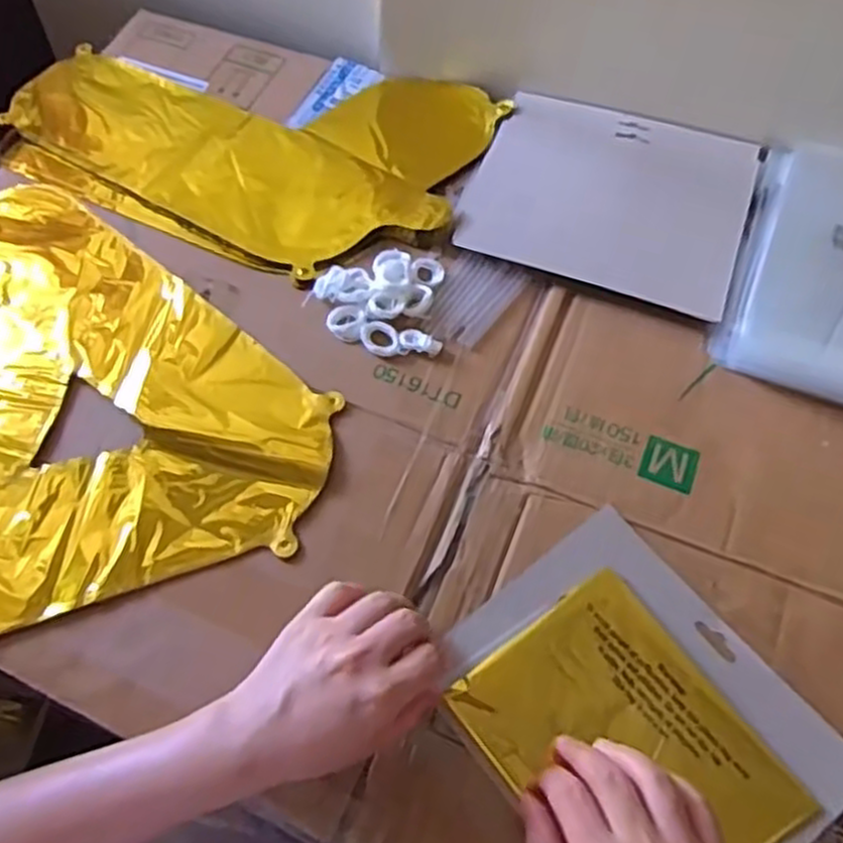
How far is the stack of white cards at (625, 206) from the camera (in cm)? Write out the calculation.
Edge pixels: (469, 177), (740, 244)
Physical size ≈ 21.4 cm
Apparent size = √((740 − 469)² + (244 − 177)²) = 279 px
Focal length ≈ 780 px
Distance from the camera = focal length × physical size / apparent size = 780 × 21.4 / 279 = 59.8 cm
